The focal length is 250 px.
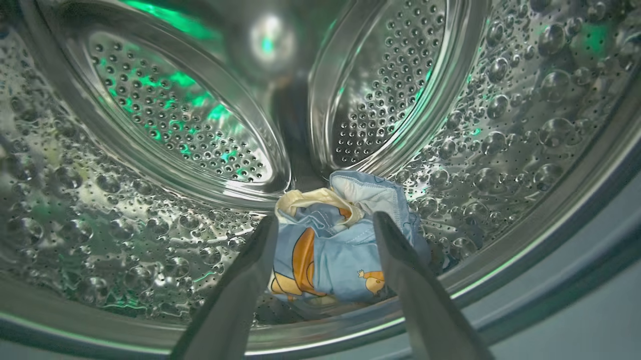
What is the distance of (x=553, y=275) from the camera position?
12.1 centimetres

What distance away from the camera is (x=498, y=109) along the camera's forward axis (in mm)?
260

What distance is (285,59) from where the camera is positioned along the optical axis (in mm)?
286

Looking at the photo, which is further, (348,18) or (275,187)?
(275,187)

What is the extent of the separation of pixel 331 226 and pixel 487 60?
0.26m

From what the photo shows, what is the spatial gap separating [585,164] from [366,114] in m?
0.27

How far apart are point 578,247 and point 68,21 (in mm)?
467

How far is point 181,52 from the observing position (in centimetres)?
27.9

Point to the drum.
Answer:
[100,199]

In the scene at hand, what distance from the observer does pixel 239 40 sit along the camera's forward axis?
265 mm

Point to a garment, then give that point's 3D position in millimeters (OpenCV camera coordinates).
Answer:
(330, 259), at (10, 62, 218)

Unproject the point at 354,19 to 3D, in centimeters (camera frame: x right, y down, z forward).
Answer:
(4.0, -19.5, 27.2)

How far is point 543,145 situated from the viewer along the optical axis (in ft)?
0.70

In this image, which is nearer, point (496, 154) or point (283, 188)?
point (496, 154)

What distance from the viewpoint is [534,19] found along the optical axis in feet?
0.70

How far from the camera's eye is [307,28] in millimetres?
266

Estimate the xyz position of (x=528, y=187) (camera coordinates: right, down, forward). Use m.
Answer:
(0.190, -0.003, 0.217)

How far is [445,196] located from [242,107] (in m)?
0.28

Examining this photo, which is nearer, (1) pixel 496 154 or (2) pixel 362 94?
(1) pixel 496 154
